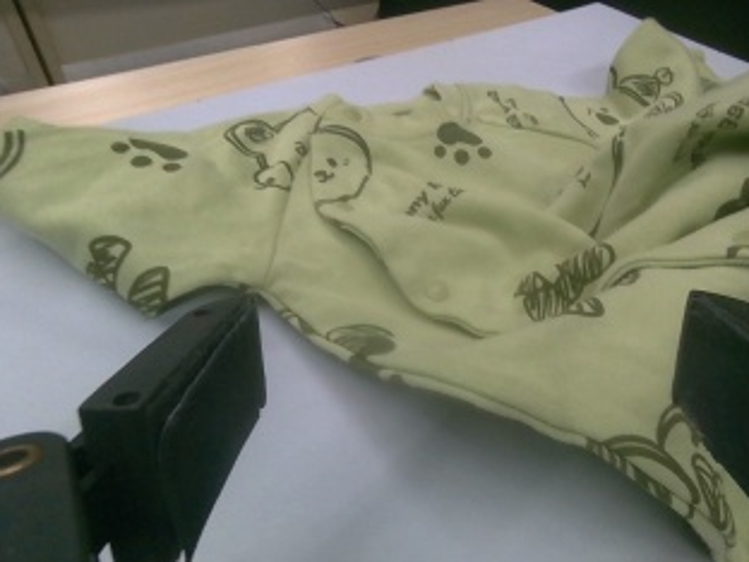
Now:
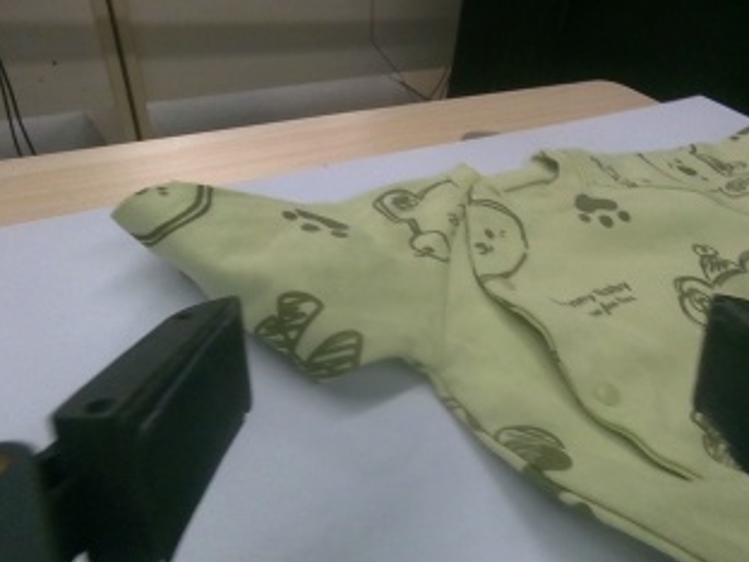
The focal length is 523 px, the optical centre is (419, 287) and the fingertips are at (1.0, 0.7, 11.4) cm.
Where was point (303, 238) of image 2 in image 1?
[127, 178]
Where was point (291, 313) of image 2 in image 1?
[104, 258]
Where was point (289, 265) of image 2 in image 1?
[101, 211]
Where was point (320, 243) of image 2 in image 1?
[145, 182]
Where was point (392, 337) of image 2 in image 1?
[208, 267]
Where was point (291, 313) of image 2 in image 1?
[104, 258]
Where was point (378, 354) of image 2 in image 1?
[192, 284]
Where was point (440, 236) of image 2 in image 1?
[284, 166]
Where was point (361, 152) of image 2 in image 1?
[244, 85]
